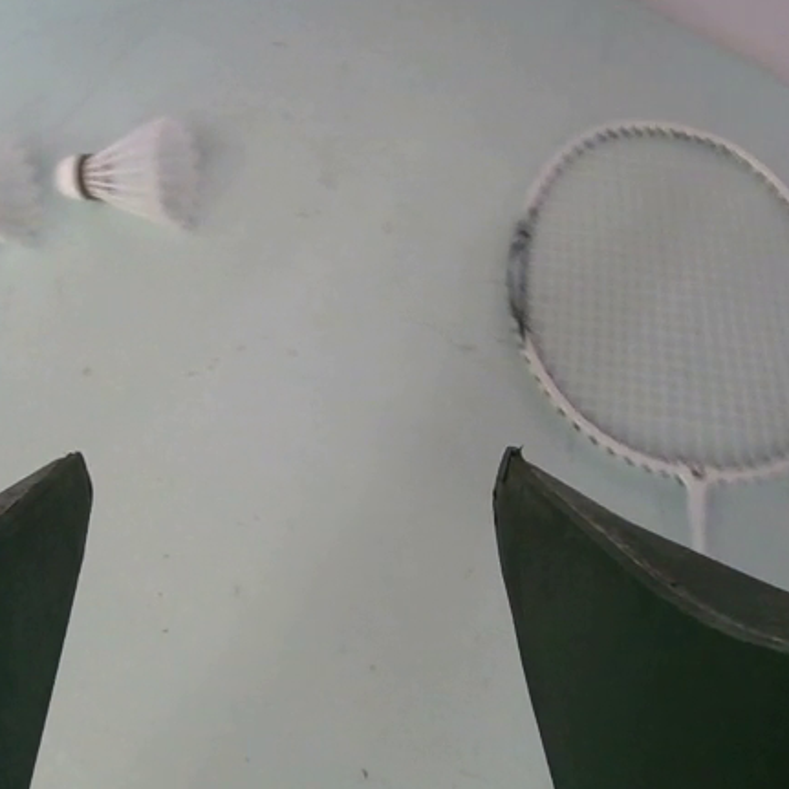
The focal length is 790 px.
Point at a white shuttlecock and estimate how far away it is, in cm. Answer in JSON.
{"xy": [138, 174], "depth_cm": 43.3}
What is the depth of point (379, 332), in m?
0.450
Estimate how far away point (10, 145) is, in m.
0.448
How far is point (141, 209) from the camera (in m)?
0.452
